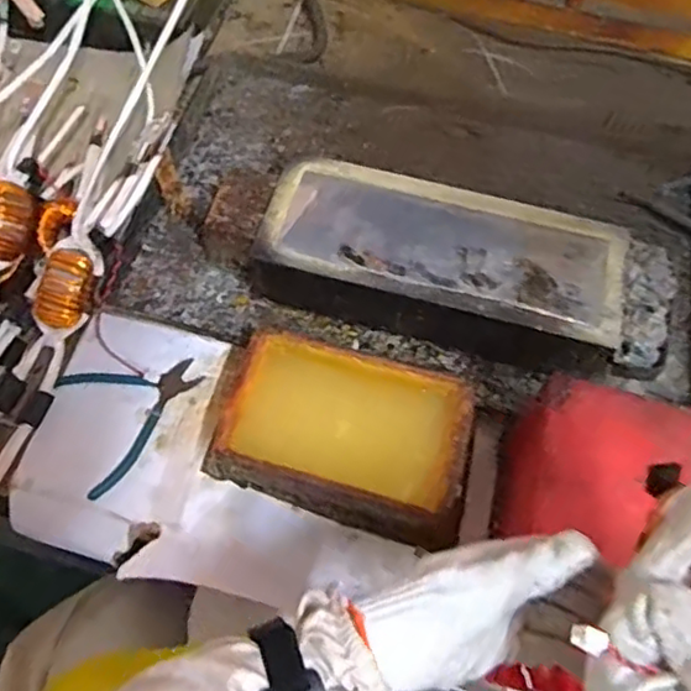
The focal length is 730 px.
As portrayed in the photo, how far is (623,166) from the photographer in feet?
2.913

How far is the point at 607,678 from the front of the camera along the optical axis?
0.350 metres

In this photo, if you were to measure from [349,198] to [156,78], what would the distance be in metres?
0.296

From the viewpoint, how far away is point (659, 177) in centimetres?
87.5

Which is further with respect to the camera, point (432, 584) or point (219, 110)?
point (219, 110)

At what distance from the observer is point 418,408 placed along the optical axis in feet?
2.158

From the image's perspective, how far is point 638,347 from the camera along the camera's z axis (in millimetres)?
654

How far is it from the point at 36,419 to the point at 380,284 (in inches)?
13.57

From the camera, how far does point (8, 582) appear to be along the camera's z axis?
3.172ft

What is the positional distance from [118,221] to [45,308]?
105 mm

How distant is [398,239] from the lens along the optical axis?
697 millimetres

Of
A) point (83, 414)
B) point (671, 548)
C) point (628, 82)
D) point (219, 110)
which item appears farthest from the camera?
point (628, 82)

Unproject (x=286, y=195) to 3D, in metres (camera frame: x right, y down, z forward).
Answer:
(-0.059, -0.147, 0.715)

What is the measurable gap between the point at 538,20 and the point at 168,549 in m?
0.853

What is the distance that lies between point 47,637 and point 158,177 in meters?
0.489

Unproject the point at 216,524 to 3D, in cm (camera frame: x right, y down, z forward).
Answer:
(-11.2, 15.6, 62.8)

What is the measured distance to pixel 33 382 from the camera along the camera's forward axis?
686mm

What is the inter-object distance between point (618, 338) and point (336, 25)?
0.607 meters

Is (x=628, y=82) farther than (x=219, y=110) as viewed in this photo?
Yes

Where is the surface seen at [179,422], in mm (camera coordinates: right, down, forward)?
(-156, 72, 679)

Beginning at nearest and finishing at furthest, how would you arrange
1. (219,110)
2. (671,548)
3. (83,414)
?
1. (671,548)
2. (83,414)
3. (219,110)

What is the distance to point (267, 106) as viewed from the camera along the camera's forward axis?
0.899 m

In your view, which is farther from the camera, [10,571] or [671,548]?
[10,571]
